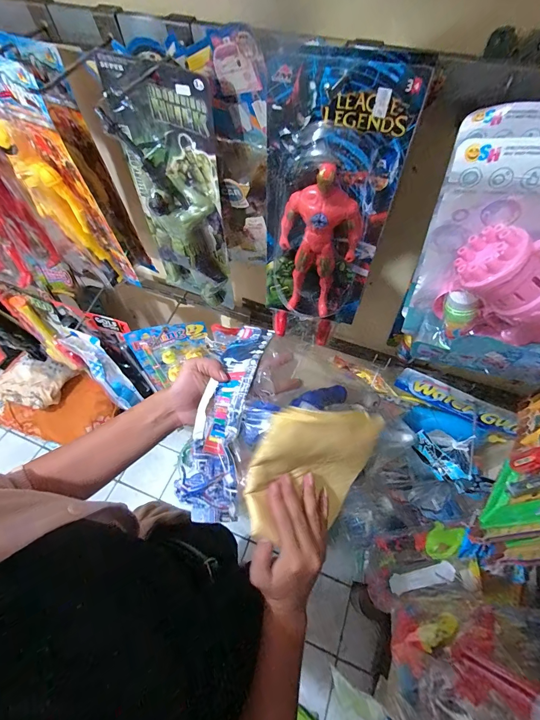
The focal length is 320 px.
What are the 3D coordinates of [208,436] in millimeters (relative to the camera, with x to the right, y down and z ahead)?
(-69, 87, 368)

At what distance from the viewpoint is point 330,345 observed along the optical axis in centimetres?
76.6

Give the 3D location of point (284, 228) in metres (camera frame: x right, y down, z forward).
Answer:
(0.019, -0.165, 0.408)

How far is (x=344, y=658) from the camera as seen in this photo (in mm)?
1038

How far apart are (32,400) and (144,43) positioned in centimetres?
130.1

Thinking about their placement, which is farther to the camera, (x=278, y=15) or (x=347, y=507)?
(x=347, y=507)

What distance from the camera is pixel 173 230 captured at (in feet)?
1.586

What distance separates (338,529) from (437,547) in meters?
0.533

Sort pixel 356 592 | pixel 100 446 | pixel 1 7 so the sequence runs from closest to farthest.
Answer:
1. pixel 100 446
2. pixel 1 7
3. pixel 356 592

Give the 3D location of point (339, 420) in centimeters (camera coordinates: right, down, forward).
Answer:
(7.5, 6.4, 34.8)

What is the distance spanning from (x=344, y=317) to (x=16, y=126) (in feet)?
1.698

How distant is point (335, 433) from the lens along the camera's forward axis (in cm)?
34.6

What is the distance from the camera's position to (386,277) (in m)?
0.606

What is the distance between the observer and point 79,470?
366 millimetres

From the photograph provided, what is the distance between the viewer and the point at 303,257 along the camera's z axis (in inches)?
16.89

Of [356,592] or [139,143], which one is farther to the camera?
[356,592]

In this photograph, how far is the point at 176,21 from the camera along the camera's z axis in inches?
14.98

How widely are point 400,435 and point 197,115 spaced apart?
2.070 feet

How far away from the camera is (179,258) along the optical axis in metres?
0.524

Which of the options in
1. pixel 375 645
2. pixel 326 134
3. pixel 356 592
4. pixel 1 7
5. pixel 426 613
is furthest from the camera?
pixel 356 592

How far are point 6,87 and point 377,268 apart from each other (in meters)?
0.579

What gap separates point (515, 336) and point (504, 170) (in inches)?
7.10

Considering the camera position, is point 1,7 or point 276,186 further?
point 1,7
